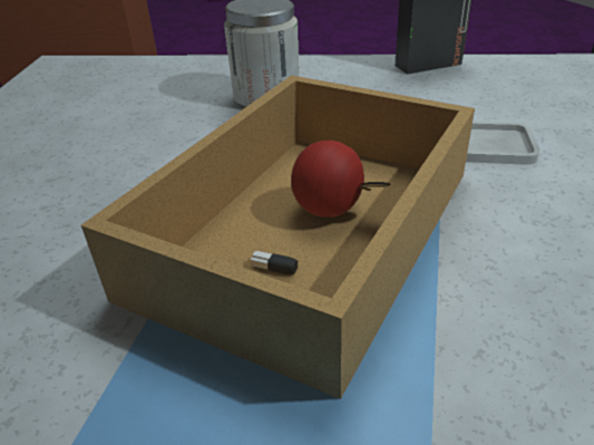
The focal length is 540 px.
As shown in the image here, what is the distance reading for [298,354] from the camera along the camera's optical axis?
1.106ft

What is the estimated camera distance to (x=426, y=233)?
1.482 feet

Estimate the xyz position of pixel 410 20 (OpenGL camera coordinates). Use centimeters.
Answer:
(15.5, 27.5, -72.8)

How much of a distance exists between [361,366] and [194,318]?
0.120m

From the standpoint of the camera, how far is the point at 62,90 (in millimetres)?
767

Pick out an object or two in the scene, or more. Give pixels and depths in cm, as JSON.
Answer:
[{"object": "plug", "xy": [274, 262], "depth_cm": 43.1}, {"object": "jar", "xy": [260, 45], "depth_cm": 63.6}]

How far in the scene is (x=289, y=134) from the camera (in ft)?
1.942

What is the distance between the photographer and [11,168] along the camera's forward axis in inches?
23.50

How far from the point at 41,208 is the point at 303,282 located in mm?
282

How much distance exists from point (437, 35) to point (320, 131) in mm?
285

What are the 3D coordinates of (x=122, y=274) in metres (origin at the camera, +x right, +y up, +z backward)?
(-0.125, -0.038, -0.390)

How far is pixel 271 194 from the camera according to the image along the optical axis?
1.739 ft

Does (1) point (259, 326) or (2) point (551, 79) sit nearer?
(1) point (259, 326)

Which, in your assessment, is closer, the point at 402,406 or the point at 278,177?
the point at 402,406

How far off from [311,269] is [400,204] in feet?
0.323

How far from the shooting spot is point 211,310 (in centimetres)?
35.8

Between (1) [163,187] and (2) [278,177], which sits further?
(2) [278,177]

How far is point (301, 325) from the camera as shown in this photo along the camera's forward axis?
319 mm
